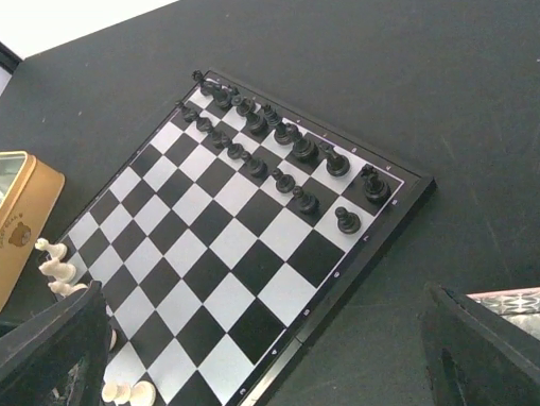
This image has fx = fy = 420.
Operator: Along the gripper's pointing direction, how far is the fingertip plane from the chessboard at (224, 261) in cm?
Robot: ~18.5 cm
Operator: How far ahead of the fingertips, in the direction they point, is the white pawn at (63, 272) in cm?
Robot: ~22.7 cm
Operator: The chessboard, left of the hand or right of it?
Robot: left
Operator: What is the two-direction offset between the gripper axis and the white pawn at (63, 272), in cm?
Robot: 18.2 cm to the left, 18.6 cm down
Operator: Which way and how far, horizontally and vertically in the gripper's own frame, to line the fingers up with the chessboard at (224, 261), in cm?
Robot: 2.7 cm to the left, 13.6 cm down
